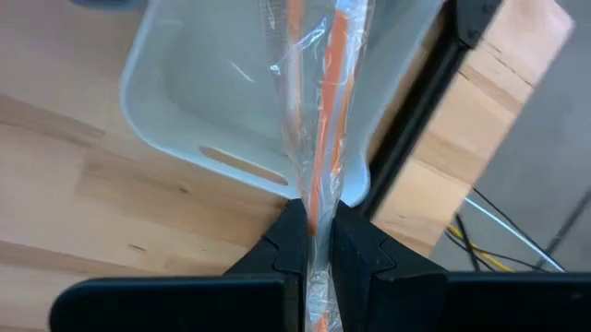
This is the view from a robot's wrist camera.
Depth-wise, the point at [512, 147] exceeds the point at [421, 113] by 129.3cm.
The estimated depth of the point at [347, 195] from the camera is 19.2cm.
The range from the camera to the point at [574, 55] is 146.4cm.
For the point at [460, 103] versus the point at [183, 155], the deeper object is the point at [460, 103].
